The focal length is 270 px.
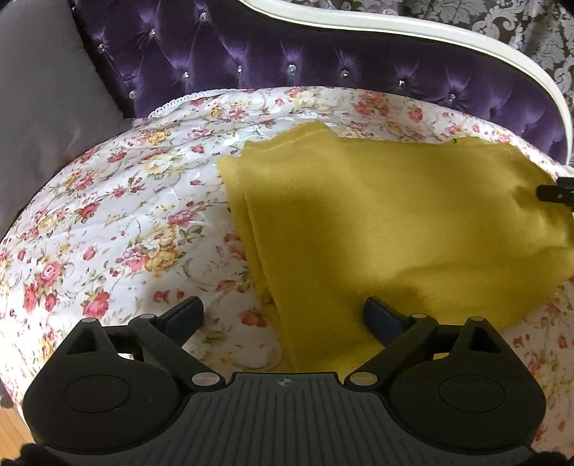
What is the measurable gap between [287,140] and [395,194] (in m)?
0.115

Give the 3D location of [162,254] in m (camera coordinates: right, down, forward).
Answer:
(-0.085, 0.011, 0.177)

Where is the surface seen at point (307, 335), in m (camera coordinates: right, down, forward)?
(0.013, 0.050, 0.134)

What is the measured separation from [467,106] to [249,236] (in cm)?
45.2

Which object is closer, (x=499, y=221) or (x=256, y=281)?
(x=256, y=281)

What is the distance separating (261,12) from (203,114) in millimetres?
231

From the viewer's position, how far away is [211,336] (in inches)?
5.41

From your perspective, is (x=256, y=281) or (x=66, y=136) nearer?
(x=256, y=281)

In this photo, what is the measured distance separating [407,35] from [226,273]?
1.544 feet

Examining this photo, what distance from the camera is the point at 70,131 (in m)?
0.248

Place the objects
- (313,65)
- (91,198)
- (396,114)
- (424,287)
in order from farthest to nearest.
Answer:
(313,65), (396,114), (91,198), (424,287)

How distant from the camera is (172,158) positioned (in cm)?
25.7

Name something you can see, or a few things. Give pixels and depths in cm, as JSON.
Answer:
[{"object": "purple tufted backrest", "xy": [287, 54], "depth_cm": 37.7}, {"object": "floral cover", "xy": [118, 215], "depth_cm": 20.5}]

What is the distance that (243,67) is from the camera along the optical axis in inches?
15.46

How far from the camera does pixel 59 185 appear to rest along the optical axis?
23.9 cm

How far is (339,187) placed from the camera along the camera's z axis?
7.76 inches

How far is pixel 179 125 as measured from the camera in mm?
314

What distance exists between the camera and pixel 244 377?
0.061 m
